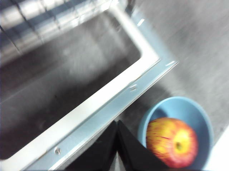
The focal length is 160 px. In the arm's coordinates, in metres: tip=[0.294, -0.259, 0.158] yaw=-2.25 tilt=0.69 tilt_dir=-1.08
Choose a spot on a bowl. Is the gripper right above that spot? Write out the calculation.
Bowl: pixel (186, 107)
Where the gripper would land: (96, 127)
Gap right in the picture: about 0.145 m
Gap up in the picture: about 0.031 m
Picture right, in the arm's axes = (cos(yaw), sin(yaw)) = (cos(-2.25), sin(-2.25)) = (-0.628, -0.778)
Picture up, in the arm's axes = (-sin(yaw), cos(yaw)) = (0.778, -0.628)
Move = gap right * picture right + gap up * picture up = 0.145 * (-0.628, -0.778) + 0.031 * (0.778, -0.628) = (-0.067, -0.132) m
New position = tip + move = (0.294, -0.259) + (-0.067, -0.132) = (0.227, -0.391) m
Distance to move = sqrt((-0.067)^2 + (-0.132)^2) = 0.148 m
Lined up (within 0.02 m)? 0.148 >= 0.02, so no
